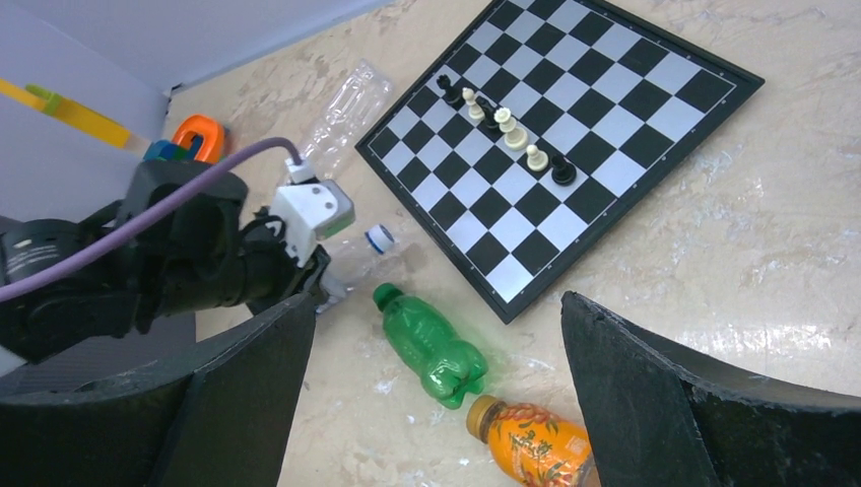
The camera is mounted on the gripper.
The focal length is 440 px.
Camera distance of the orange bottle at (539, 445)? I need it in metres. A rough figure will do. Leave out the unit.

0.33

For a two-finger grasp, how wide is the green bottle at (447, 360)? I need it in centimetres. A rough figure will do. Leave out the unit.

6

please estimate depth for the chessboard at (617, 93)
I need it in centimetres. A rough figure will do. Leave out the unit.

44

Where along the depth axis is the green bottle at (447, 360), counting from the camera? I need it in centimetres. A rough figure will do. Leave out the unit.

39

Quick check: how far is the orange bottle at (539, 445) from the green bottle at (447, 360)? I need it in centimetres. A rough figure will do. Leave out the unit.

10

